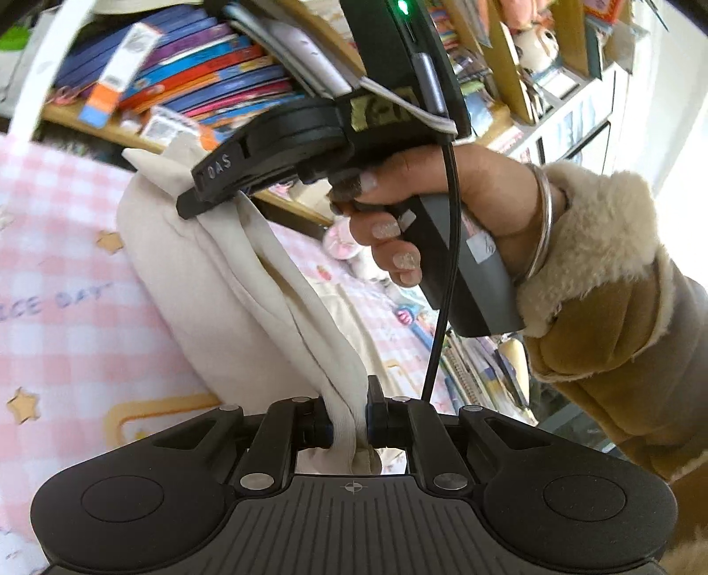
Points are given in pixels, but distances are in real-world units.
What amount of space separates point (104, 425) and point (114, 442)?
0.052ft

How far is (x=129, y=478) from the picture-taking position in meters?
0.052

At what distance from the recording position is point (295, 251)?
2.188 ft

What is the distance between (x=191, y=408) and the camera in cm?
26.9

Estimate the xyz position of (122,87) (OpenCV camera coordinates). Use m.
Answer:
(-0.287, -0.269, 0.264)

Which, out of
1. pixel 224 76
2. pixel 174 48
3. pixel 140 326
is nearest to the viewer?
pixel 140 326

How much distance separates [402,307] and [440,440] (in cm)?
82.8

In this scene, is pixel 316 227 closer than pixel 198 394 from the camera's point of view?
No

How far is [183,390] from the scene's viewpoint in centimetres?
27.5

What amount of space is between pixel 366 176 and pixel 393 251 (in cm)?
4.4

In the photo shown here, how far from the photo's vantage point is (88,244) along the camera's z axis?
264mm

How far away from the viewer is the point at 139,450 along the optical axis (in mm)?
61

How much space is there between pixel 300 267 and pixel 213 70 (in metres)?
0.399

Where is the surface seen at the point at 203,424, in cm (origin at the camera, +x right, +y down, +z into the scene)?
(-4.2, 3.3, 8.1)

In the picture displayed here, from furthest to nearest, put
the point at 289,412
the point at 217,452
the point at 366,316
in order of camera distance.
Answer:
the point at 366,316, the point at 289,412, the point at 217,452

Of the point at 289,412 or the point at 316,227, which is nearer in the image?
the point at 289,412

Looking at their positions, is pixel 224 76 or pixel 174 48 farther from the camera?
pixel 224 76

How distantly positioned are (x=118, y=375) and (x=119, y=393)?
18 mm

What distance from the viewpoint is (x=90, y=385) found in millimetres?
198

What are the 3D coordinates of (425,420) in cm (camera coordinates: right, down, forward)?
(2.0, 3.3, 8.8)

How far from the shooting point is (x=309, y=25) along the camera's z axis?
385 millimetres

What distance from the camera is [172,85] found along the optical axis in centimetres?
35.9

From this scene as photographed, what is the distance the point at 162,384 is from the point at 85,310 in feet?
0.337
